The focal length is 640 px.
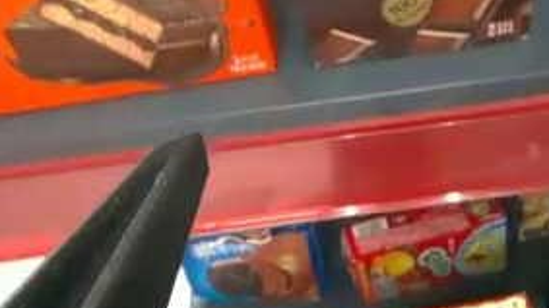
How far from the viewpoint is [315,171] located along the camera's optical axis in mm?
249

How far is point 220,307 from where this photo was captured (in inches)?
25.65

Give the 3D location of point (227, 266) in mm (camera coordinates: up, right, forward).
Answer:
(-106, -40, 610)

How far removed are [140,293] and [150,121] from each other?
16.4cm

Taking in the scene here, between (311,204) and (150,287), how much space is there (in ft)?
0.509

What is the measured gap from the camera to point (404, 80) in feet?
0.791

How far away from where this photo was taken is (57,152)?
262 millimetres

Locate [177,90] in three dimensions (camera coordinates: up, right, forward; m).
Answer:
(0.025, -0.036, 0.265)

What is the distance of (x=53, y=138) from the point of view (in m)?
0.264

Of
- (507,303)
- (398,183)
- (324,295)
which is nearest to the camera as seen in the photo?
(398,183)

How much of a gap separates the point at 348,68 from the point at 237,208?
71mm

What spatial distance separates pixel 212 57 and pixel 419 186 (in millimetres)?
94

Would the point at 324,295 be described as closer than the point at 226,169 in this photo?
No

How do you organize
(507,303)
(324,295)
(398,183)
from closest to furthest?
(398,183), (507,303), (324,295)

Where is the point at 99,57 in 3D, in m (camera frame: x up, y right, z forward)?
(0.035, -0.062, 0.253)

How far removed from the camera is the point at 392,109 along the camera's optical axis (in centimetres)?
24.0

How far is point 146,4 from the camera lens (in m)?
0.234

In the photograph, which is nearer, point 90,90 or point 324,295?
point 90,90

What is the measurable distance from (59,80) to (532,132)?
0.595ft

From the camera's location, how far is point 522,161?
0.789 feet

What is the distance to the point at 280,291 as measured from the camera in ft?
2.060

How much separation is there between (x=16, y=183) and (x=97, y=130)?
0.037 metres

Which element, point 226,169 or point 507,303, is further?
point 507,303
